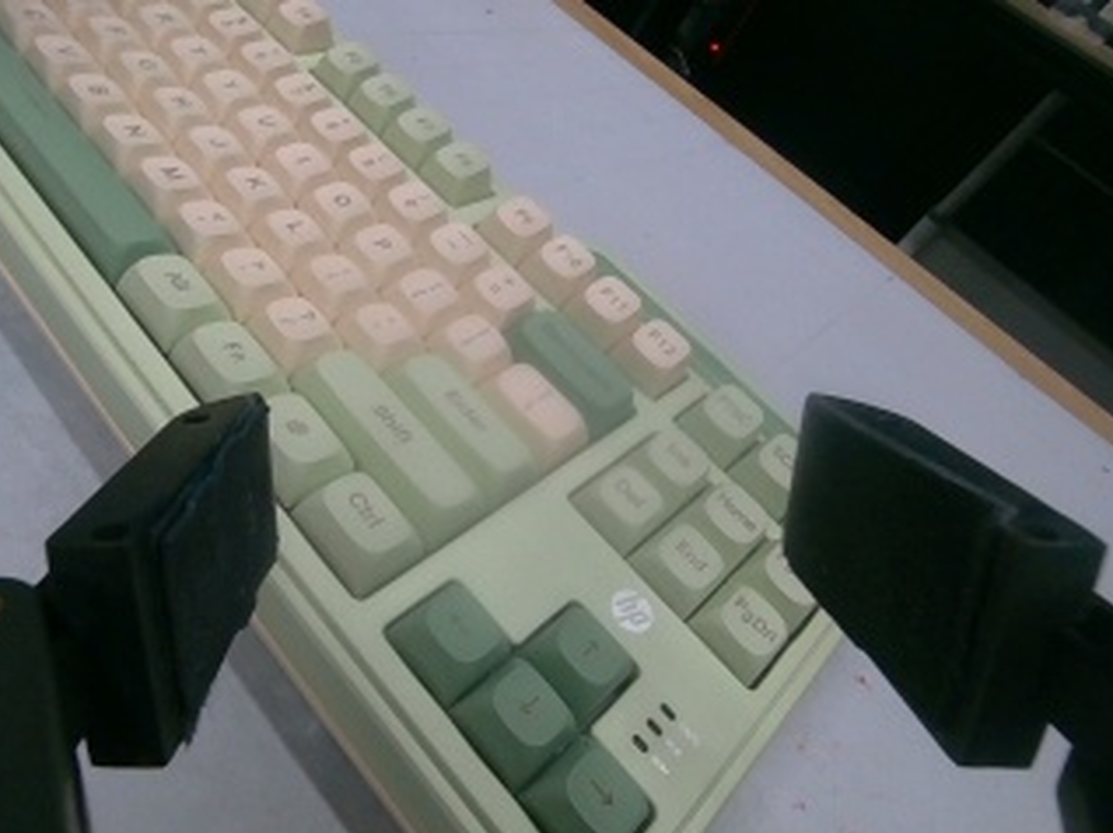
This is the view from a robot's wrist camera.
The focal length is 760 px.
### Relative to the Ctrl key at <351, 519>, how far left/right, up/down and forward/back is the keyboard at <547, 631>, using the camera's directions? In centimetres, please.
3.9 to the right, 2.3 down and 0.3 forward

### To reach the darker green space bar, which vertical direction in the picture must the Ctrl key travel?
up

### With the gripper camera fixed, should the darker green space bar be shifted right or left to centre it horizontally?
right

### Would the Ctrl key be narrow enough to fit between fingers spread 3 cm apart? Yes or no?
Yes.

